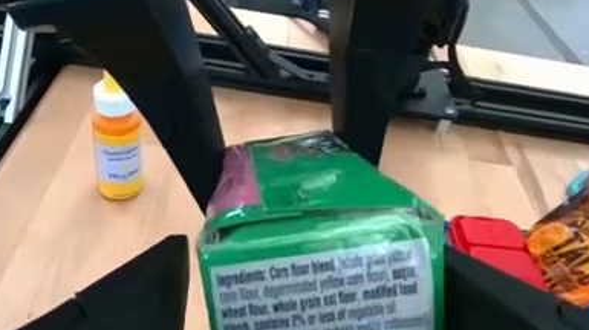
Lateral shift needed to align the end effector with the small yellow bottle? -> left: 110 mm
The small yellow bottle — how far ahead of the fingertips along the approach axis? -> about 244 mm
